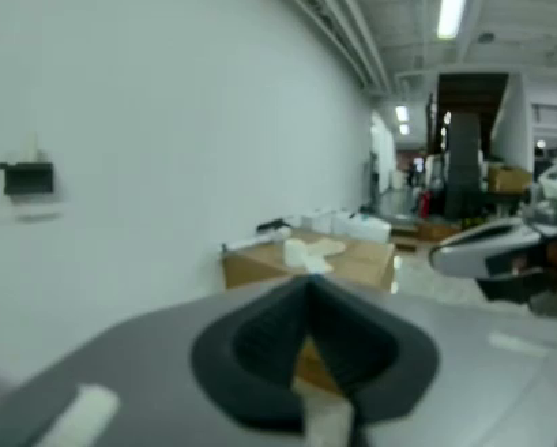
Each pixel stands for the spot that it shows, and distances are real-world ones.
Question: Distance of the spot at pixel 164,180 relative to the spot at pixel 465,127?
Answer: 381.8 cm.

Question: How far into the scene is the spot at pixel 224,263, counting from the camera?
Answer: 116.7 cm.

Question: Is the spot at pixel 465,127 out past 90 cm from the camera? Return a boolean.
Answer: True

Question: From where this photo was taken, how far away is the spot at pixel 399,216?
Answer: 308.2 cm.

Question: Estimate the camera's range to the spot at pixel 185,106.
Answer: 80.9 cm.

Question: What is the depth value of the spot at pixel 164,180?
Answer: 82.8 cm.

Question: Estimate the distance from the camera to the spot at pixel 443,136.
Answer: 300.2 cm.

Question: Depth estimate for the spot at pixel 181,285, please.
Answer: 98.9 cm.

